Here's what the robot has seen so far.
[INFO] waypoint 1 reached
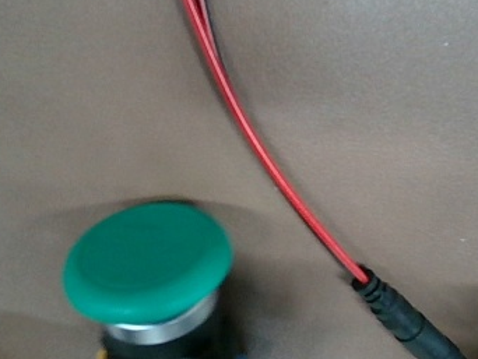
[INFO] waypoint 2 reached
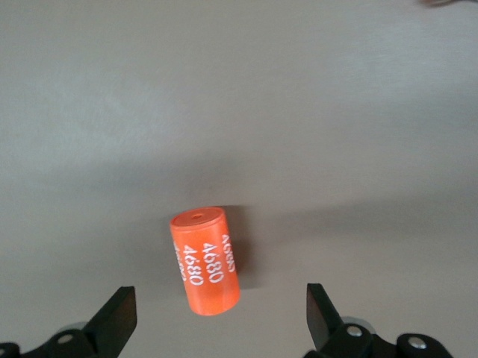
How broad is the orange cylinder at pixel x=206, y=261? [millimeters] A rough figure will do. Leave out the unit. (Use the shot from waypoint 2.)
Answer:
44
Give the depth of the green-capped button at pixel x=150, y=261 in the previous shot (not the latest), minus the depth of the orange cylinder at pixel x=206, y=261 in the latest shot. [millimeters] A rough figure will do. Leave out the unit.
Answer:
-101
